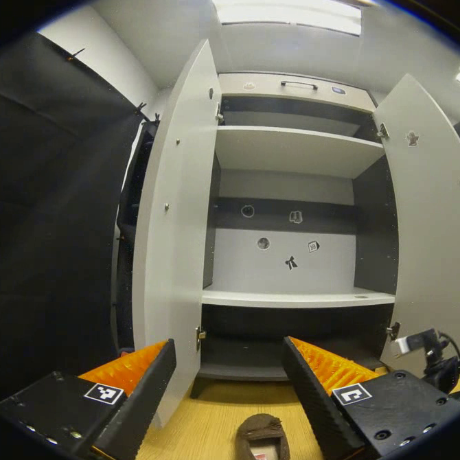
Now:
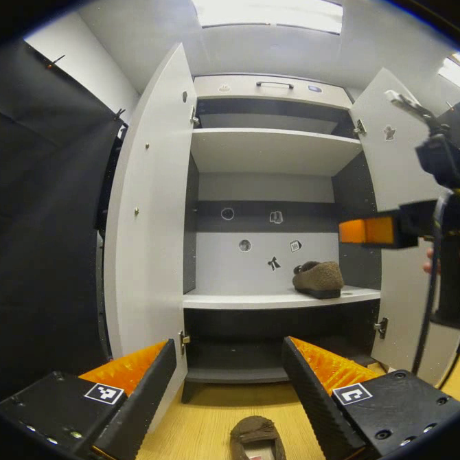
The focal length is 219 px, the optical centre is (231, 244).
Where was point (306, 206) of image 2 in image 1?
[326, 207]
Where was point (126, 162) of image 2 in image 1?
[158, 157]
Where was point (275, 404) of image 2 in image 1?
[282, 402]
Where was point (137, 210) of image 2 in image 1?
[167, 205]
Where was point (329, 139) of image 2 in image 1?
[352, 142]
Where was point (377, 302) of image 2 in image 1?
[391, 306]
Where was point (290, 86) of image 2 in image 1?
[314, 87]
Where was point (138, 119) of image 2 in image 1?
[170, 115]
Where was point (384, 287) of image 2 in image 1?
[399, 292]
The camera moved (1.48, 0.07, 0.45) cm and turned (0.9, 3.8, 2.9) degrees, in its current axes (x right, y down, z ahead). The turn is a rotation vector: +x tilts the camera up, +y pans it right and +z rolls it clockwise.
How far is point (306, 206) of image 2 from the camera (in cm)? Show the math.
In image 1: (326, 207)
Lens distortion: too large to triangulate
Depth by eye ≈ 70.2 cm
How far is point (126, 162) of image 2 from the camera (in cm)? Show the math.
In image 1: (158, 157)
Lens distortion: too large to triangulate
Depth by eye ≈ 19.5 cm
